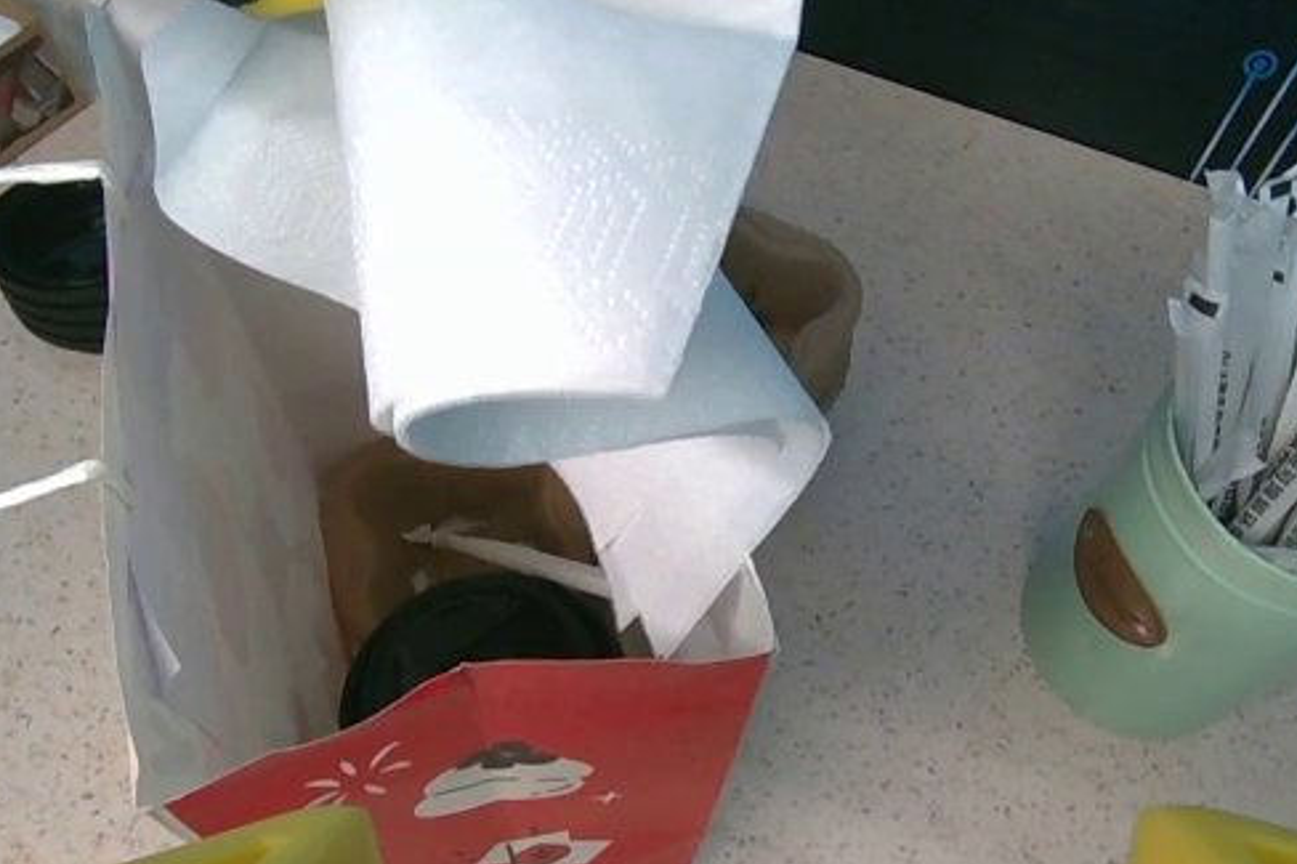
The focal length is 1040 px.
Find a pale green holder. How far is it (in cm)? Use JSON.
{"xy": [1162, 626], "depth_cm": 38.3}
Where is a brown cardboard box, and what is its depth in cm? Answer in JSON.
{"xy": [9, 99], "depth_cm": 56.7}
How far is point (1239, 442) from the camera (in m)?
0.347
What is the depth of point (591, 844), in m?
0.295
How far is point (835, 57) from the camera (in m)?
0.678
